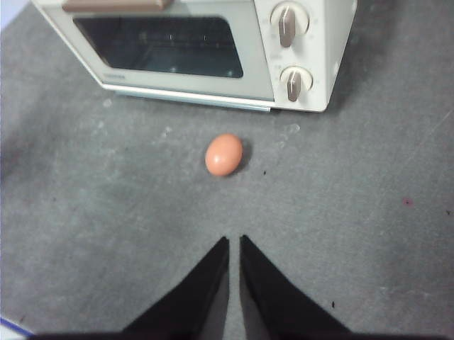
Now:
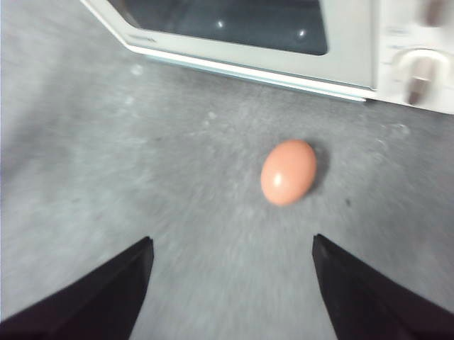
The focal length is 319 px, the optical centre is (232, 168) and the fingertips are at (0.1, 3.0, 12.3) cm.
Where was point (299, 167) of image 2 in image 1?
[231, 149]
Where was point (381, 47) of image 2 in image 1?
[271, 68]
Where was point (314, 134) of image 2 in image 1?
[241, 134]
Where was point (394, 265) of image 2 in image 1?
[294, 204]
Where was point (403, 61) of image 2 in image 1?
[283, 75]
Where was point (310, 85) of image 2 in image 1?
[236, 101]
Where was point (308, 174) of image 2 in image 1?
[238, 154]
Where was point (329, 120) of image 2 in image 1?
[251, 125]
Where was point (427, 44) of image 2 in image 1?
[293, 63]
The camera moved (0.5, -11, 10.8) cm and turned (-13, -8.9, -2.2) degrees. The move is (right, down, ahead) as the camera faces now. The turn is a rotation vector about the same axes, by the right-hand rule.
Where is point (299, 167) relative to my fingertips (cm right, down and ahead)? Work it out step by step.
In image 1: (231, 149)
Lens distortion: small
Corrected for the turn = (231, 149) rotated by (13, 8.9, 2.2) degrees = (284, 74)
Disparity in y = 74 - 167 = -93 px
Pixels from centre = 74 - 168 = -94 px
Depth = (focal length × move down - pixels from centre × move ahead) / disparity = (319 × (-11) - (-94) × 10.8) / (-93) = (-3509 - (-1015.2)) / (-93) = -2493.8 / (-93) = 26.8 cm
Right of the camera = (x - centre x) × depth / focal length = (299 - 232) × 26.8 / 319 = 5.6 cm
Down from the camera = (y - centre y) × depth / focal length = (167 - 168) × 26.8 / 319 = -0.1 cm
From the fingertips = (right, down, depth) - fingertips = (5.6, -0.1, 26.8) - (0.1, 3.0, 12.3) = (5.5, -3.1, 14.5) cm
Between the fingers? no
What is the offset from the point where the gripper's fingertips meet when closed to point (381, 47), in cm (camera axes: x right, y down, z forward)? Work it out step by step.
In image 1: (271, 68)
Lens distortion: small
Corrected for the turn = (271, 68) rotated by (13, 8.9, 2.2) degrees = (336, -22)
Disparity in y = -22 - 47 = -69 px
Pixels from centre = -22 - 168 = -190 px
Depth = (focal length × move down - pixels from centre × move ahead) / disparity = (319 × (-11) - (-190) × 10.8) / (-69) = (-3509 - (-2052)) / (-69) = -1457 / (-69) = 21.1 cm
Right of the camera = (x - centre x) × depth / focal length = (381 - 232) × 21.1 / 319 = 9.9 cm
Down from the camera = (y - centre y) × depth / focal length = (47 - 168) × 21.1 / 319 = -8.0 cm
From the fingertips = (right, down, depth) - fingertips = (9.9, -8.0, 21.1) - (0.1, 3.0, 12.3) = (9.8, -11.0, 8.8) cm
Between the fingers? no
